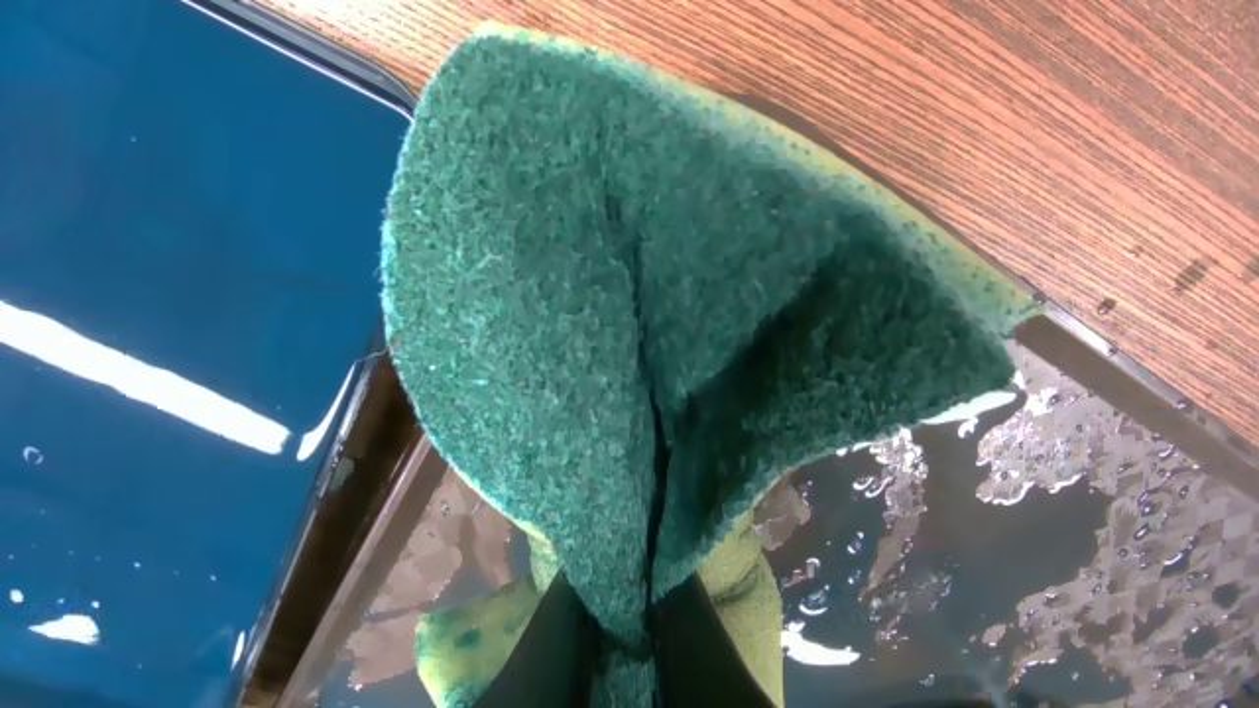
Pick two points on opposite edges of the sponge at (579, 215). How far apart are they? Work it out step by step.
Physical size ≈ 7.4 cm
Edges: (441, 68), (810, 461)
Size in the image = √((810 − 441)² + (461 − 68)²) = 539 px
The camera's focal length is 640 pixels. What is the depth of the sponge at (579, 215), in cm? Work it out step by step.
Distance from the camera = focal length × physical size ÷ size in the image = 640 × 7.4 ÷ 539 = 8.8 cm
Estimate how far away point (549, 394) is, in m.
0.084
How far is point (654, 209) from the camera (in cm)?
8.8
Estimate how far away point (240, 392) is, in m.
0.193
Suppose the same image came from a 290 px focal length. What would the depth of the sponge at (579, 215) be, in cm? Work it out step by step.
Distance from the camera = focal length × physical size ÷ size in the image = 290 × 7.4 ÷ 539 = 4.0 cm
